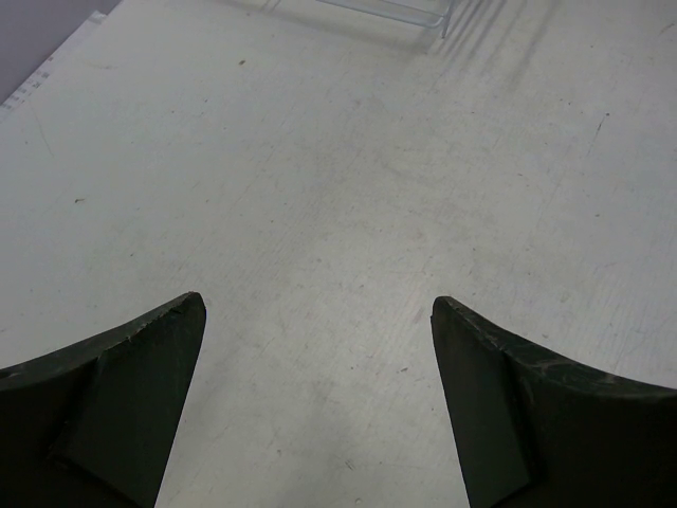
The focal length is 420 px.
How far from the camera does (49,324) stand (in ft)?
1.089

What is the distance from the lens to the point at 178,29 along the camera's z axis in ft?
1.508

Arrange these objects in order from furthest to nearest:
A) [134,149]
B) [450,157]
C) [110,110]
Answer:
[110,110], [134,149], [450,157]

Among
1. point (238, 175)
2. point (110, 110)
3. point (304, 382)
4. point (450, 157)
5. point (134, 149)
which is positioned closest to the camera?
point (304, 382)

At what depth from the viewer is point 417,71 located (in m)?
0.368

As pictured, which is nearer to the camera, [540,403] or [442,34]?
[540,403]

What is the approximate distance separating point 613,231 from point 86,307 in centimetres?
39.6

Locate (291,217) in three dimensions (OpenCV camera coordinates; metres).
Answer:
(-0.031, -0.032, 0.330)

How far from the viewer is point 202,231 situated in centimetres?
34.1

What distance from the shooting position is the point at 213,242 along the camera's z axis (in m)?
0.334

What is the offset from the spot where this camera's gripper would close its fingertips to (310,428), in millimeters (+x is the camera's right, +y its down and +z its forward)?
(-7, 91, 114)

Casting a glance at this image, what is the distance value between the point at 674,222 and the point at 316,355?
0.253 meters

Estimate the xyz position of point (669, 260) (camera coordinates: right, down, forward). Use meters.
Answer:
(0.217, 0.002, 0.263)

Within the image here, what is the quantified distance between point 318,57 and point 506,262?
0.863ft

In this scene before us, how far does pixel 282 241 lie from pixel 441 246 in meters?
0.119

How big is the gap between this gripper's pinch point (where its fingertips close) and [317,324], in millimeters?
144

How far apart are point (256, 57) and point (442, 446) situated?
38.3cm

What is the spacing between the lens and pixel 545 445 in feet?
0.229

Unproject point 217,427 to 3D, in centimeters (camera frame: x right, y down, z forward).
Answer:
(-7.5, 11.2, 27.4)

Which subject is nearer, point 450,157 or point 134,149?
point 450,157

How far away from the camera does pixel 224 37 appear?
438 millimetres

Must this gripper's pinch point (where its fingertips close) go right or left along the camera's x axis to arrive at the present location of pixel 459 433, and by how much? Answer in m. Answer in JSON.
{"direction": "right", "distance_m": 0.042}

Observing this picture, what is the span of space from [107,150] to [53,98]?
0.400ft

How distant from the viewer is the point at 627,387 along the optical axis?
66mm

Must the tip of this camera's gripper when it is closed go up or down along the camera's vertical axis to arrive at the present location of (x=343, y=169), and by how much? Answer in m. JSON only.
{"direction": "up", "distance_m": 0.089}

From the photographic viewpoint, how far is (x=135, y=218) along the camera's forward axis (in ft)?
1.179

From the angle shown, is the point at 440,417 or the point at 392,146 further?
the point at 392,146
